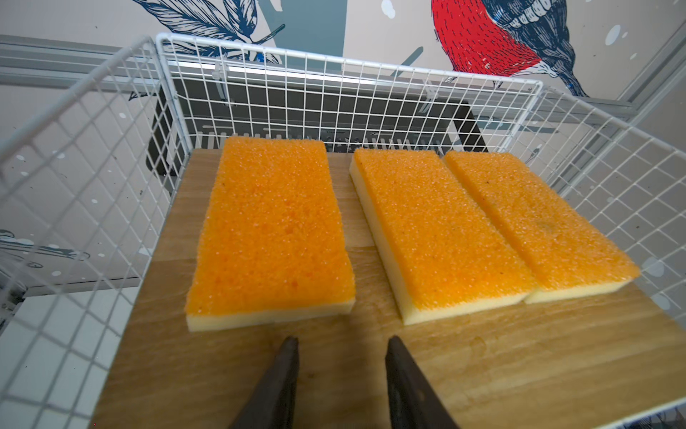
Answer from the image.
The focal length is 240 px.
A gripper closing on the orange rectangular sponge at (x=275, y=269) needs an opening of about 66 mm.
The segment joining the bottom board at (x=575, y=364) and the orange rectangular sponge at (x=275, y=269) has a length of 151 mm.
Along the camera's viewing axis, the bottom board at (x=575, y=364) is 118 mm out.
